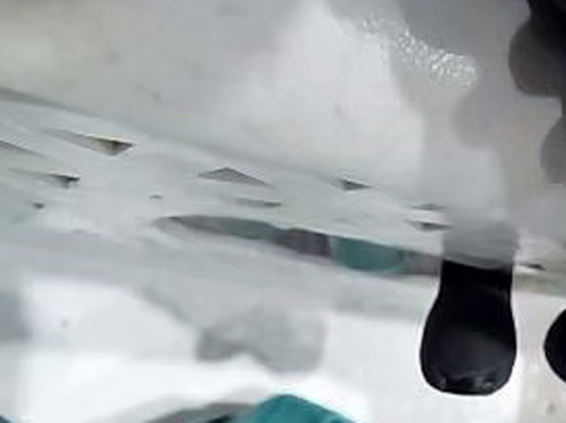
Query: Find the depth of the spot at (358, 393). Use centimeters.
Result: 21.6 cm
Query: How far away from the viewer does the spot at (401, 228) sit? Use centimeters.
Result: 9.3 cm
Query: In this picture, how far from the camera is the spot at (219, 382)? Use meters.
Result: 0.202 m
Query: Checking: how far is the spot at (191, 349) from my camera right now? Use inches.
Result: 7.9 in
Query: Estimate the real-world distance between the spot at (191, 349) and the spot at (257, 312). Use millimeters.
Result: 23 mm
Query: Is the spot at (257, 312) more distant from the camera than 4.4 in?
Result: yes
